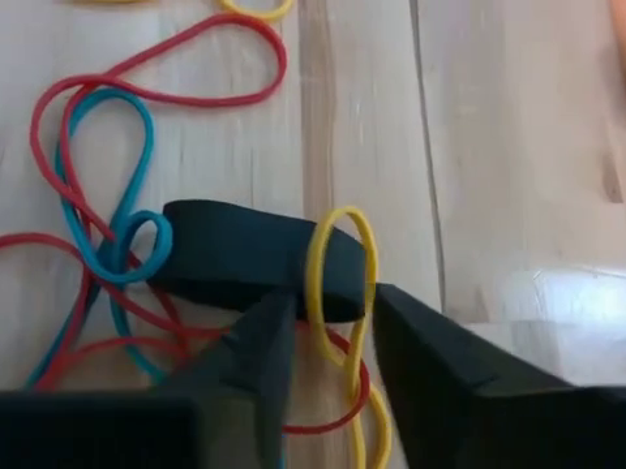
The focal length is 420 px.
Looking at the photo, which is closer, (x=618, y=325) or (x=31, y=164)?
(x=31, y=164)

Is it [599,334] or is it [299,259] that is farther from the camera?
[599,334]

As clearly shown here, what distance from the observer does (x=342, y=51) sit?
5.63 inches

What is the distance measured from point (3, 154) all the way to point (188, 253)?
0.056 meters

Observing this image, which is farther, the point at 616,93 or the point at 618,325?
the point at 616,93

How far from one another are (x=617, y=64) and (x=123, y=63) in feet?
0.656

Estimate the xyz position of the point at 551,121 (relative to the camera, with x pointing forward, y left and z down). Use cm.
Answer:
(16.6, -9.2, -4.4)

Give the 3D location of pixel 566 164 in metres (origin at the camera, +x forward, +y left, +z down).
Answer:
(0.163, -0.096, -0.027)

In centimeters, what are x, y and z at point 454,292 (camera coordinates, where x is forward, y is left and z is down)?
(13.5, -4.4, 1.8)

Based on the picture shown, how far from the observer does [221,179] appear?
0.393 ft

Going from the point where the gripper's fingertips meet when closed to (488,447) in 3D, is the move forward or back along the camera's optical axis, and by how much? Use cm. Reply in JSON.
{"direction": "back", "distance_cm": 5.2}

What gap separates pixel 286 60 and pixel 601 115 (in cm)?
13.4

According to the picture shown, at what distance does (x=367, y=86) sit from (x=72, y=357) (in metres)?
0.117

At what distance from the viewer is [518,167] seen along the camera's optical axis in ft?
0.510

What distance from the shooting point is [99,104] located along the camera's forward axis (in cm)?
11.4

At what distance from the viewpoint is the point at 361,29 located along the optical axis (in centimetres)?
14.8

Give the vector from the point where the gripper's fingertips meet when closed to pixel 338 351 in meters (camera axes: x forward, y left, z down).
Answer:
(0.004, 0.001, 0.013)

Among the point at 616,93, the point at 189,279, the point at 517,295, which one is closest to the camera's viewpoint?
the point at 189,279

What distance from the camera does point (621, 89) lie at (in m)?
0.184

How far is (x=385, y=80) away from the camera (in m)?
0.146

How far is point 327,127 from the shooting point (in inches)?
5.30

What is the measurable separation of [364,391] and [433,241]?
53 millimetres

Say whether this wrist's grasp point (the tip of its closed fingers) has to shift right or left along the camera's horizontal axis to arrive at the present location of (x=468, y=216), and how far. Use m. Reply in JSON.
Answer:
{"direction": "right", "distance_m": 0.045}

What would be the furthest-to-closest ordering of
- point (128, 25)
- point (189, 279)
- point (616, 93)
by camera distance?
point (616, 93), point (128, 25), point (189, 279)

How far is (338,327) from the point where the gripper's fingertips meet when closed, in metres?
0.009

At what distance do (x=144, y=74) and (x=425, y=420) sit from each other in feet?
0.371

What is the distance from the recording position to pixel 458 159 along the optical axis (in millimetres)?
148
